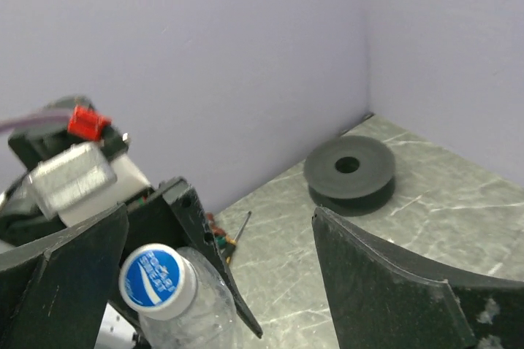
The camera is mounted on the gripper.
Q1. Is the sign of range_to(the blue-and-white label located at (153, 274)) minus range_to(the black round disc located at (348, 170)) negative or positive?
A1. Negative.

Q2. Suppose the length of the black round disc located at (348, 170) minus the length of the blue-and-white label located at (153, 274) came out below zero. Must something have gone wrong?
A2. Yes.

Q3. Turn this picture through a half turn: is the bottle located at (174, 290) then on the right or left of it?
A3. Right.

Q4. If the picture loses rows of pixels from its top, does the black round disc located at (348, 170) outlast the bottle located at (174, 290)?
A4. No.

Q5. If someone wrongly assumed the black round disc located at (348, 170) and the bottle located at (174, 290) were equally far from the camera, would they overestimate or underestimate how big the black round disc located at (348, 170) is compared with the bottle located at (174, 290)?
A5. Underestimate.

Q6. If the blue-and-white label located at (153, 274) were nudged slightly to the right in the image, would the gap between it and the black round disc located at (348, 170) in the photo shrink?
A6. Yes.

